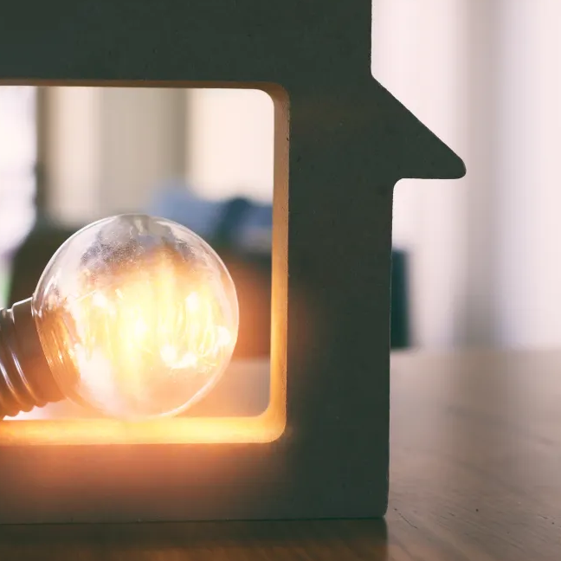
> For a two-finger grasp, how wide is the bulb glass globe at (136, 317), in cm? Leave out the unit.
4.5
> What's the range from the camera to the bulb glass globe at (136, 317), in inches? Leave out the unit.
12.5
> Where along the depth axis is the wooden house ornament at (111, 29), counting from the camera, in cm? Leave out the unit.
32.3
